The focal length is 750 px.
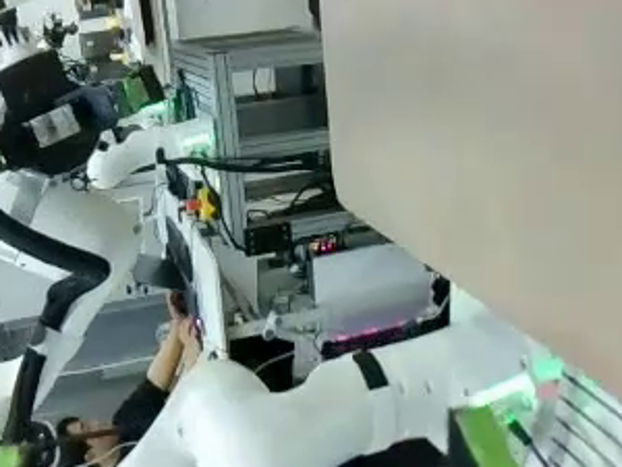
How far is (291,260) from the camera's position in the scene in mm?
2414

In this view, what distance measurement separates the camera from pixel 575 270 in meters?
0.520

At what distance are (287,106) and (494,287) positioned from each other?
1835 mm

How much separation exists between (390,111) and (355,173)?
12.8 cm

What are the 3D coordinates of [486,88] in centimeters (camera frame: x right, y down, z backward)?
(14.3, -11.6, -58.5)

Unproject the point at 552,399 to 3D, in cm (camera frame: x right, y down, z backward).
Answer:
(27.1, 18.3, -78.8)

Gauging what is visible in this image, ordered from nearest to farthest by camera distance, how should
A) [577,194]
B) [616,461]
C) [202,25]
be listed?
[577,194], [616,461], [202,25]

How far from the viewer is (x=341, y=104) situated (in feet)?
2.890

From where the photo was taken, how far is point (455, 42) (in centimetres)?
61.7

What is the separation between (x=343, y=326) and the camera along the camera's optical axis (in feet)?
7.658

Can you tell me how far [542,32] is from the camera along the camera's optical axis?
0.502 metres

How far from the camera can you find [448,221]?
0.687 meters

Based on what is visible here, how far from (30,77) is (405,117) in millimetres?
372

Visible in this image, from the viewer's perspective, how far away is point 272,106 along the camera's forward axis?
2.399 meters

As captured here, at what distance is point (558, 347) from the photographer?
1.823ft

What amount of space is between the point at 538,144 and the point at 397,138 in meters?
0.240

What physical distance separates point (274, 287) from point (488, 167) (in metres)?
1.842

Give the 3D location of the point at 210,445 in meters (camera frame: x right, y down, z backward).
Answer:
(-0.100, 0.217, -0.737)

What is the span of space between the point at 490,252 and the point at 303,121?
1740 millimetres

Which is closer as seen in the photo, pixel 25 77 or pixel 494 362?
pixel 25 77

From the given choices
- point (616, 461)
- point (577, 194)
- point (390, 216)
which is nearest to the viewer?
point (577, 194)

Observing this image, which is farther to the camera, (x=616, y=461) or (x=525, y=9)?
(x=616, y=461)
